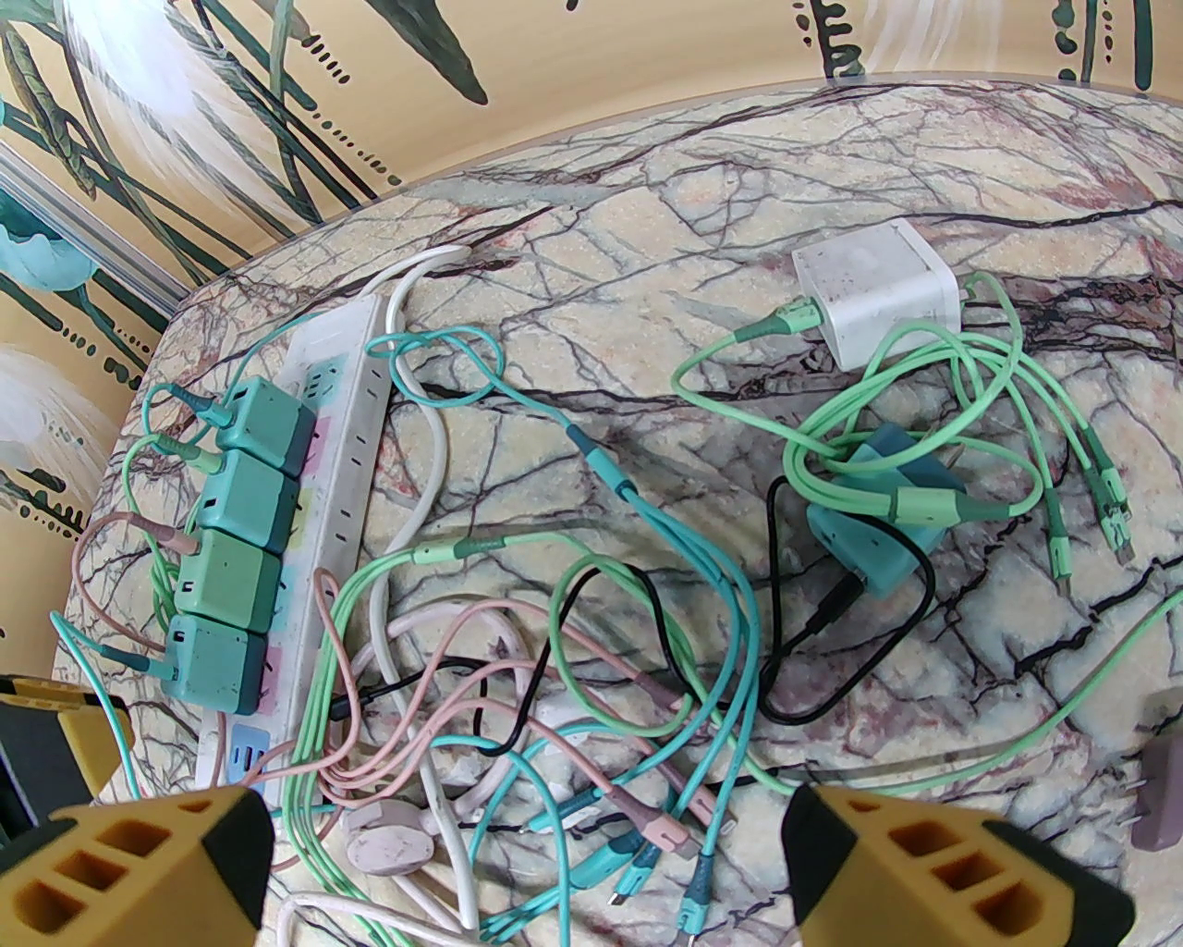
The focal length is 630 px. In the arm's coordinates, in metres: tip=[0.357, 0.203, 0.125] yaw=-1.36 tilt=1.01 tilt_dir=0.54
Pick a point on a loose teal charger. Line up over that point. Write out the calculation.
Loose teal charger: pixel (877, 546)
Spot straight below the gripper: (705, 766)
Offset right in the picture ~ 0.065 m
Offset up in the picture ~ 0.061 m
Picture right, in the arm's axes = (cos(yaw), sin(yaw)) = (cos(-1.36), sin(-1.36)) = (0.209, -0.978)
Picture up, in the arm's axes = (-sin(yaw), cos(yaw)) = (0.978, 0.209)
Move = offset right * picture right + offset up * picture up = 0.065 * (0.209, -0.978) + 0.061 * (0.978, 0.209) = (0.073, -0.051) m
Target = tip + move = (0.357, 0.203) + (0.073, -0.051) = (0.430, 0.152) m
Length of the move = sqrt(0.073**2 + (-0.051)**2) = 0.089 m
Lined up to begin with (within 0.02 m)? 0.089 >= 0.02, so no
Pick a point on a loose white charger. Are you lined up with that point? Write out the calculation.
Loose white charger: pixel (877, 288)
Spot straight below the gripper: (705, 766)
Offset right in the picture ~ 0.091 m
Offset up in the picture ~ 0.150 m
Picture right, in the arm's axes = (cos(yaw), sin(yaw)) = (cos(-1.36), sin(-1.36)) = (0.209, -0.978)
Picture up, in the arm's axes = (-sin(yaw), cos(yaw)) = (0.978, 0.209)
Move = offset right * picture right + offset up * picture up = 0.091 * (0.209, -0.978) + 0.150 * (0.978, 0.209) = (0.166, -0.058) m
Target = tip + move = (0.357, 0.203) + (0.166, -0.058) = (0.523, 0.145) m
Length of the move = sqrt(0.166**2 + (-0.058)**2) = 0.176 m
Lined up (within 0.02 m)? 0.176 >= 0.02, so no
